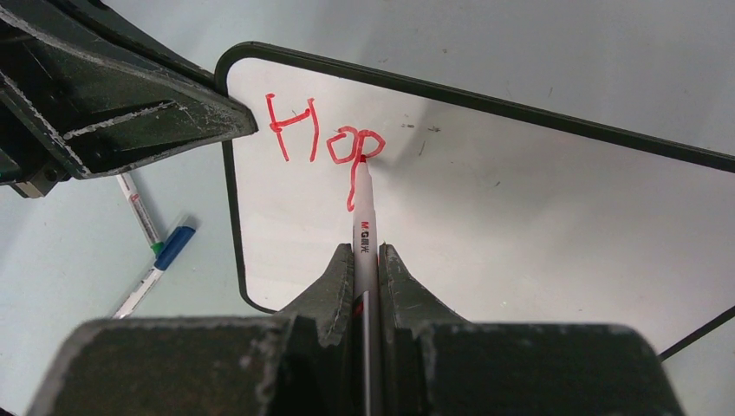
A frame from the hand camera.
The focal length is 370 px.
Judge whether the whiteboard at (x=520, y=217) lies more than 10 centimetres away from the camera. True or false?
true
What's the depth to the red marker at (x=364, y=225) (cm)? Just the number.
14.8
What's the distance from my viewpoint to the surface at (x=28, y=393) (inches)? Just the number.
12.2
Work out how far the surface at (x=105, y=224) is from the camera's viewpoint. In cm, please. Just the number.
32.7
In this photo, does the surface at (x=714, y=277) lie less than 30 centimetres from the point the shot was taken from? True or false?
true
